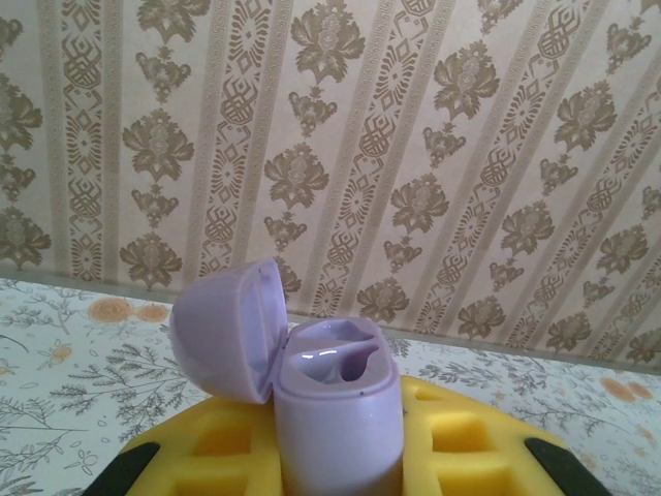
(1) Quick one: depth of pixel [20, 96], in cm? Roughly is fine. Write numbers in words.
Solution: thirty-seven centimetres
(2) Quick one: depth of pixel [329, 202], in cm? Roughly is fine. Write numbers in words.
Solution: forty-five centimetres
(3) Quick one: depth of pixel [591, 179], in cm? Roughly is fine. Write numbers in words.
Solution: forty-six centimetres
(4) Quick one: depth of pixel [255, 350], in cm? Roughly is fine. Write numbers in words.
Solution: six centimetres
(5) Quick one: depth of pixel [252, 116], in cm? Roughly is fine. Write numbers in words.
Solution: forty centimetres
